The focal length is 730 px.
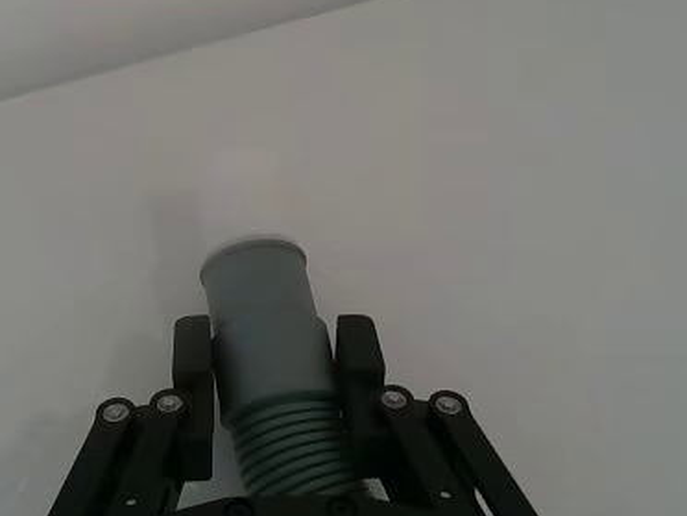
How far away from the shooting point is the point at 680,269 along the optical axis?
22.2 cm

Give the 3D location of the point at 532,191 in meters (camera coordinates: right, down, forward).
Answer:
(0.057, -0.020, 0.232)

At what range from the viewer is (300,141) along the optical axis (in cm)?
23.9

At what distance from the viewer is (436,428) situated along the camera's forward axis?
0.148m

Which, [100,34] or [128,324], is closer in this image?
[128,324]

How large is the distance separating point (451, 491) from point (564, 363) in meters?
0.079

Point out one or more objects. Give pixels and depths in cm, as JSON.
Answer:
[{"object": "short tube", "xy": [265, 307], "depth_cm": 16.5}]

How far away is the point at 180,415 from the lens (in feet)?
0.476

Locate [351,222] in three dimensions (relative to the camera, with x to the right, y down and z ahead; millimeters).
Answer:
(2, -10, 218)

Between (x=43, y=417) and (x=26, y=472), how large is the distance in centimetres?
1.5

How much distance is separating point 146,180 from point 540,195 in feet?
0.406

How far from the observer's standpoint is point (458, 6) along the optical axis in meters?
0.284

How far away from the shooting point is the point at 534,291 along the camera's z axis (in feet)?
0.689

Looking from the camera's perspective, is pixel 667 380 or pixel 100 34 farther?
pixel 100 34

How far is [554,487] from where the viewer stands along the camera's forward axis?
6.99 inches

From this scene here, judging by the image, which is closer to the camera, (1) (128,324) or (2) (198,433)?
(2) (198,433)

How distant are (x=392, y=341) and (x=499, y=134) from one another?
0.088 m

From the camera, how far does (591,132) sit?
0.251m
